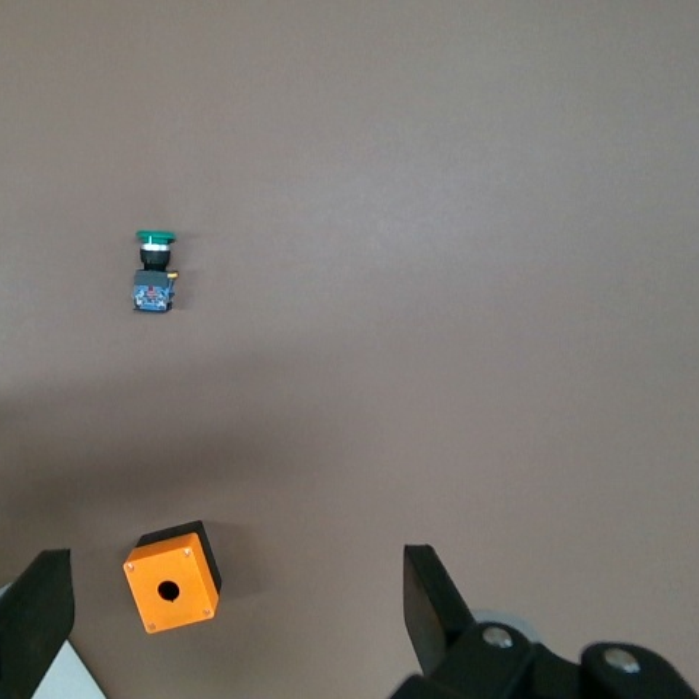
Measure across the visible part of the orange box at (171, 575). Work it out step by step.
Actual size: about 8.7 cm
Edges: (159, 539), (189, 623)
Apparent size = sqrt((189 - 159)^2 + (623 - 539)^2) = 89 px
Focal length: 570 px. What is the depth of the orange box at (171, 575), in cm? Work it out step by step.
Distance from the camera = focal length * actual size / apparent size = 570 * 8.7 / 89 = 55.7 cm
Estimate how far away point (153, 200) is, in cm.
56.5
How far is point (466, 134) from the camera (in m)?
0.539
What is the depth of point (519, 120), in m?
0.535
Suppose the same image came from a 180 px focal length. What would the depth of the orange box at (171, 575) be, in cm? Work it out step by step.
Distance from the camera = focal length * actual size / apparent size = 180 * 8.7 / 89 = 17.6 cm
